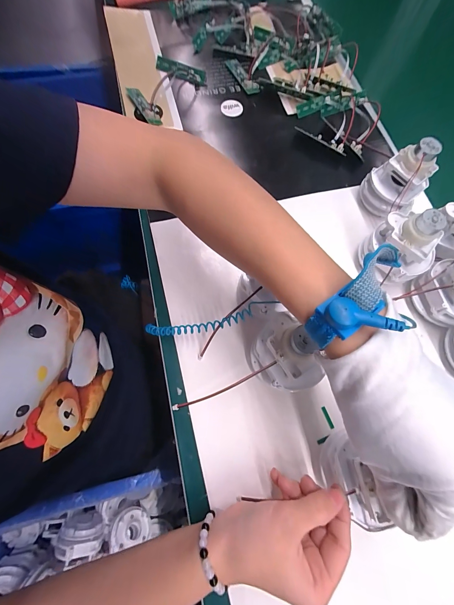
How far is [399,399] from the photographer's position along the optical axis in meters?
0.140

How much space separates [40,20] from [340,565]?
56.44 inches

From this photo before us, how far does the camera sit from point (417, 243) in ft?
0.885

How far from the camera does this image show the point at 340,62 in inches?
19.25

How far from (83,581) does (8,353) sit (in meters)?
0.199

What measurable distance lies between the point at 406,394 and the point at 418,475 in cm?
4.5

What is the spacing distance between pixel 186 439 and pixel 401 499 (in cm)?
17.6

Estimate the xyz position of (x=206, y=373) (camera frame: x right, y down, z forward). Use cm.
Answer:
(-2.2, 7.5, 28.2)

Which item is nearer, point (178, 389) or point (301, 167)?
point (178, 389)

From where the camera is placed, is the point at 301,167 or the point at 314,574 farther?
the point at 301,167

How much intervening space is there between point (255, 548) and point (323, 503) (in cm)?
5.6

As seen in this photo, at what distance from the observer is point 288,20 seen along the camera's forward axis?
491mm

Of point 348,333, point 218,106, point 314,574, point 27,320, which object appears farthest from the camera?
point 218,106

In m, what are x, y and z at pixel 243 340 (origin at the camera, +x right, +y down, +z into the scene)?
(0.018, 0.041, 0.288)

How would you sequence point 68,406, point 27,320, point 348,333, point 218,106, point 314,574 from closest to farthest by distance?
point 348,333
point 314,574
point 27,320
point 68,406
point 218,106

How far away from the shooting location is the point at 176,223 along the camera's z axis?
0.333 meters

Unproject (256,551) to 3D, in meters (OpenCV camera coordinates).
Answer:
(0.020, 0.168, 0.179)

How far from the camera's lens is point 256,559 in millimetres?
179

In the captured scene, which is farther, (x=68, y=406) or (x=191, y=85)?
(x=191, y=85)

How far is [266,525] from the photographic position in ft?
0.603

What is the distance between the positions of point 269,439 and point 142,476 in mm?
251

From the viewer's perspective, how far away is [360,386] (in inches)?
5.74

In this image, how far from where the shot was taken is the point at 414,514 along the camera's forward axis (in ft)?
0.554
